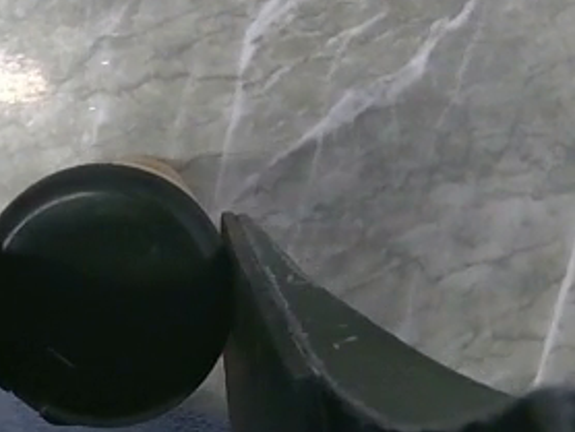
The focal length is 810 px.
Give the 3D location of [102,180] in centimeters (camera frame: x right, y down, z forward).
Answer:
(-2.9, -0.5, 12.3)

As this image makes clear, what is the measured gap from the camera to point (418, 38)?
235 mm

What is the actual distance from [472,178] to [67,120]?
0.116 metres

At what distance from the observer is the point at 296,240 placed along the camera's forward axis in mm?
236

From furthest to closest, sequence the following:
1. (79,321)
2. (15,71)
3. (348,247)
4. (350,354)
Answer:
(348,247) > (15,71) > (79,321) > (350,354)

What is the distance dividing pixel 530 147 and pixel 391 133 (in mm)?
40

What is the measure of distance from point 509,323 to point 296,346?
0.173m

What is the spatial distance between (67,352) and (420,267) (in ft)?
0.464

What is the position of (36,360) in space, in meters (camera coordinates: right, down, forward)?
(-0.038, 0.022, 0.120)

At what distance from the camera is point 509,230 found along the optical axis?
247mm

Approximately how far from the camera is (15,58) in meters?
0.215

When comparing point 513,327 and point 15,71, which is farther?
point 513,327

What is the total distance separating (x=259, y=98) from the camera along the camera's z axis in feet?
0.751

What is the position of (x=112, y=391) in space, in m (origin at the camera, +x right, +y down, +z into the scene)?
(-0.026, 0.026, 0.122)

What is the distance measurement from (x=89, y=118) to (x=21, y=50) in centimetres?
2.7

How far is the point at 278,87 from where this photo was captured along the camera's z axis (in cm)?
23.0

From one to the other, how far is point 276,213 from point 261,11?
2.26 inches

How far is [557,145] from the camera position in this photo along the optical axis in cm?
24.6

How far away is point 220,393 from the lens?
0.232 feet

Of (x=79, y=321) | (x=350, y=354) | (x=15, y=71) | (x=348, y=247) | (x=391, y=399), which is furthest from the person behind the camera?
(x=348, y=247)

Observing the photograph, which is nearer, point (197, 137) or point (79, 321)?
point (79, 321)

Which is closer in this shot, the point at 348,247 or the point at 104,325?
the point at 104,325

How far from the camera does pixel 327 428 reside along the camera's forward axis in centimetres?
3.9
